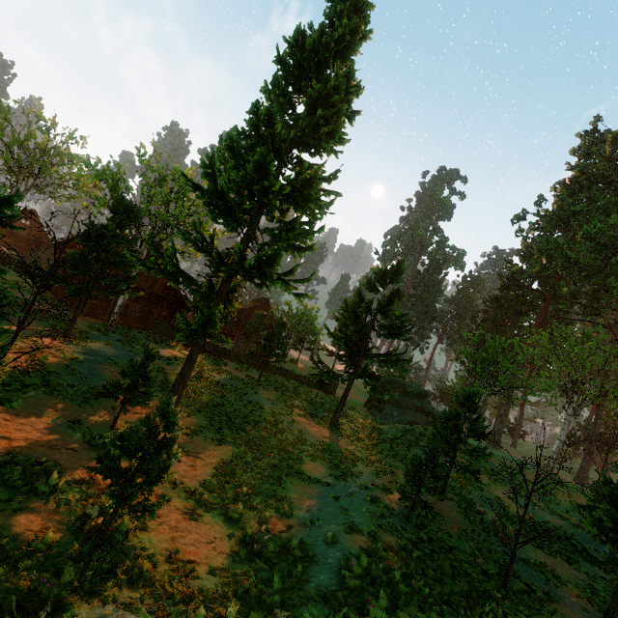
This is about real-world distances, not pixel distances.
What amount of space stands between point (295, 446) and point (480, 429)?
1040 cm

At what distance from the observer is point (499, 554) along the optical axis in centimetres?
1262

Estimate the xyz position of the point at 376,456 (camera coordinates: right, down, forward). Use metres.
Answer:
(4.62, 10.13, 21.25)

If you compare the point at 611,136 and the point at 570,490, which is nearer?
the point at 570,490

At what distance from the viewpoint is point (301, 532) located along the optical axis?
1105 cm

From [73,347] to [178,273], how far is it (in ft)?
25.2

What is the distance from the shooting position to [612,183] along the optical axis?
3388 cm

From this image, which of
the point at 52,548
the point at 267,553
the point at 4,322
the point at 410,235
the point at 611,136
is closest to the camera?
the point at 52,548

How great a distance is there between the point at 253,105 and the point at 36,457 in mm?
15592

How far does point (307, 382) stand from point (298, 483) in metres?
22.2

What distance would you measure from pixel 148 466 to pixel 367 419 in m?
26.8

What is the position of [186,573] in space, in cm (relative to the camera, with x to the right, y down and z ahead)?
(-297, 643, 752)

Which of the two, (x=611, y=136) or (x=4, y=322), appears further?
(x=611, y=136)

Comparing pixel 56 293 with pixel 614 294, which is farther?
pixel 614 294

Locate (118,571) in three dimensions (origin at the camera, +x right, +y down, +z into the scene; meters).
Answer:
(-4.13, 5.67, 6.69)

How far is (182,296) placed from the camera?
30.8 m

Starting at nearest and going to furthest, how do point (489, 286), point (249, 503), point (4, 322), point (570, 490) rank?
point (249, 503) → point (4, 322) → point (570, 490) → point (489, 286)

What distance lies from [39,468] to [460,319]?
66.3m

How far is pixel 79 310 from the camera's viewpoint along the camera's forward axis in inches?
698

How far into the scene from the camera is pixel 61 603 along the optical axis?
5512 millimetres

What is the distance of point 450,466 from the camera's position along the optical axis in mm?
16438

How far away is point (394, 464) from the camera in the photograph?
20.3 metres

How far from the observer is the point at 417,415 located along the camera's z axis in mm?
31547
